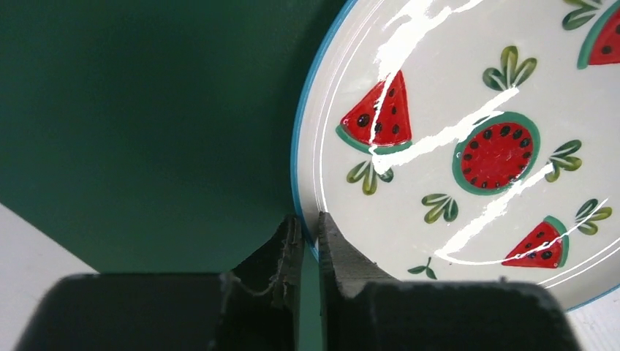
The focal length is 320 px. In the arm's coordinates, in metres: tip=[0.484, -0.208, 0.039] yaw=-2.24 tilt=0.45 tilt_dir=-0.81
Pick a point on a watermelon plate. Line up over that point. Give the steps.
Watermelon plate: at (446, 88)
Going straight down, the gripper lands at: (309, 205)
Error right in the image ~ 0.057 m
Error up in the image ~ 0.058 m
Image right, in the arm's axes = (cos(yaw), sin(yaw)) = (cos(-2.24), sin(-2.24)) = (-0.620, -0.784)
Image up, in the arm's axes = (-sin(yaw), cos(yaw)) = (0.784, -0.620)
Move = error right * image right + error up * image up = 0.057 * (-0.620, -0.784) + 0.058 * (0.784, -0.620) = (0.010, -0.081) m
Target = tip + move = (0.484, -0.208) + (0.010, -0.081) = (0.494, -0.289) m
Distance to move = sqrt(0.010**2 + (-0.081)**2) = 0.082 m
Already lined up (within 0.02 m)? 0.082 >= 0.02, so no
